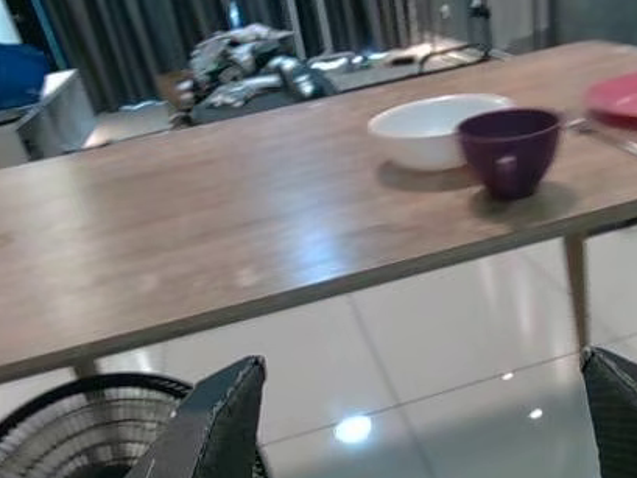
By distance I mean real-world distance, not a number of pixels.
Distance of the spot at pixel (583, 220) relative to the spot at pixel (341, 176)? Tell me briefly. About 29.5 cm, straight-line.
Let me know the depth of the spot at pixel (341, 176). Tell me briefly. 73.7 cm or so.
What depth would a depth sensor at the camera report for the spot at pixel (164, 267)? Tell me briefly. Roughly 60.4 cm.
Tell me the distance from the viewpoint to the spot at pixel (539, 215). Tell me briefly. Estimated at 53.9 cm.
Could you work out the distance between the spot at pixel (45, 287) and the spot at pixel (539, 215)? Tell me briefly. ~45.3 cm
Where along the depth axis is the spot at pixel (583, 220), counting from the camera? Tell me briefly. Approximately 52.4 cm.
